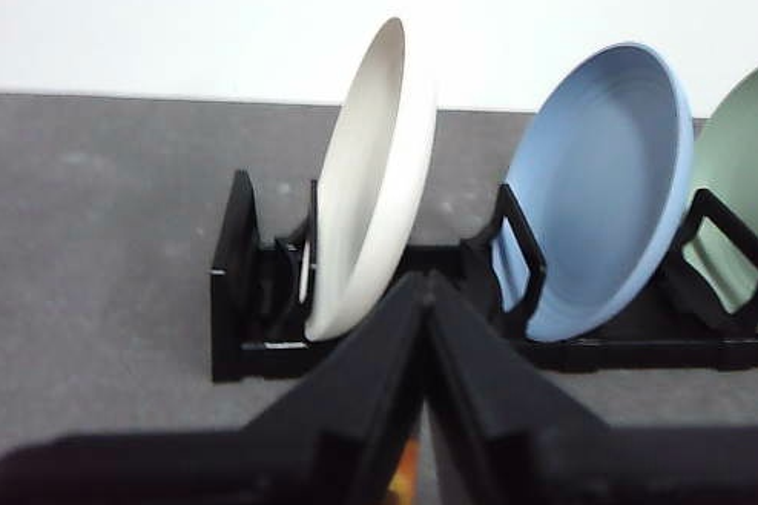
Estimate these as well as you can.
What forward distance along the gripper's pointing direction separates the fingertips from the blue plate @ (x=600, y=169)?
That'd be 33.3 centimeters.
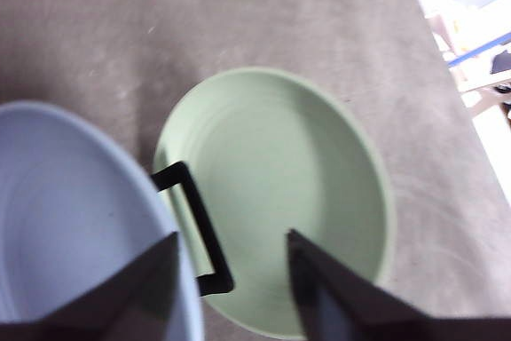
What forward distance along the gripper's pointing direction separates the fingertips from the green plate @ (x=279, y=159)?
That'd be 18.6 centimeters.
